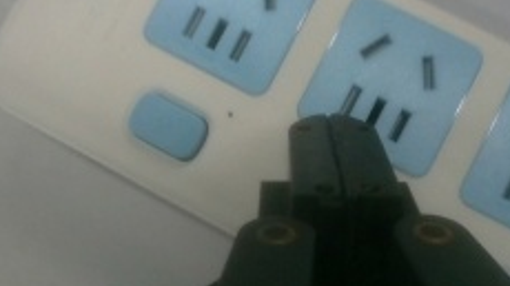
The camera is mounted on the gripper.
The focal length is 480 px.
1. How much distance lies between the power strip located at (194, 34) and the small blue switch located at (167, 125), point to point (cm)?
2.3
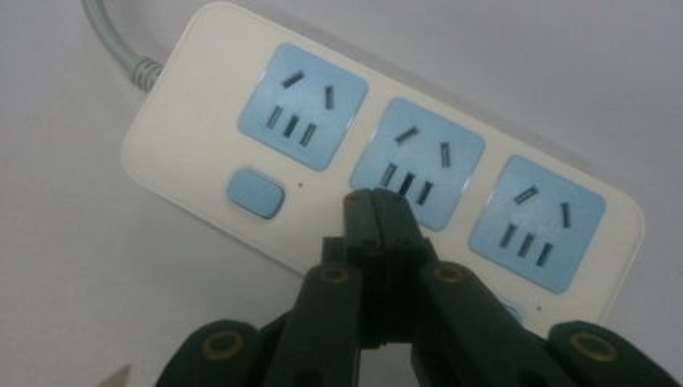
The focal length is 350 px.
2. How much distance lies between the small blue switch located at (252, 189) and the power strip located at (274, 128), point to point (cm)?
2.1
